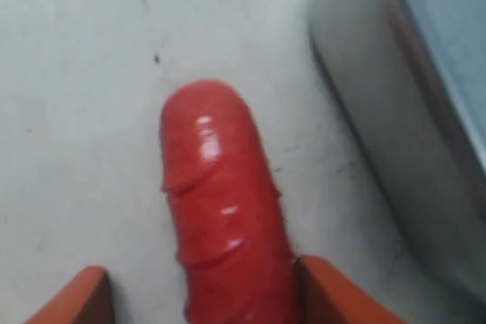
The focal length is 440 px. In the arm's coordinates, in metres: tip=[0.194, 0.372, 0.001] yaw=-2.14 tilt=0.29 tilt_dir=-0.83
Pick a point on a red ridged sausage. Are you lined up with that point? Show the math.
Red ridged sausage: pixel (235, 255)
Where the gripper would land: (207, 302)
Error right in the picture ≈ 0.004 m
Error up in the picture ≈ 0.018 m
Picture right, in the arm's axes = (cos(yaw), sin(yaw)) = (cos(-2.14), sin(-2.14)) = (-0.539, -0.842)
Picture up, in the arm's axes = (-sin(yaw), cos(yaw)) = (0.842, -0.539)
Move = error right · picture right + error up · picture up = 0.004 · (-0.539, -0.842) + 0.018 · (0.842, -0.539) = (0.013, -0.013) m
New position = tip + move = (0.194, 0.372) + (0.013, -0.013) = (0.207, 0.359) m
Distance to move = √(0.013² + (-0.013)²) = 0.018 m
Lined up (within 0.02 m)? 0.018 < 0.02, so yes
